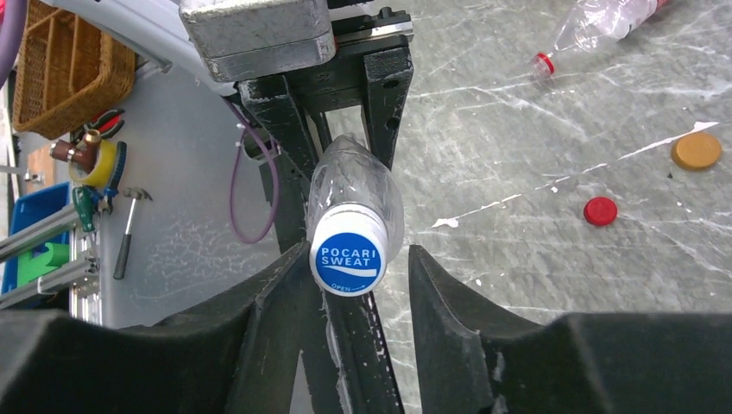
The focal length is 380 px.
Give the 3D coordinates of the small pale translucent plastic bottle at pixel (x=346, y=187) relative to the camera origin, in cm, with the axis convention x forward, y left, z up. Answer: (18.0, 1.3, 0.8)
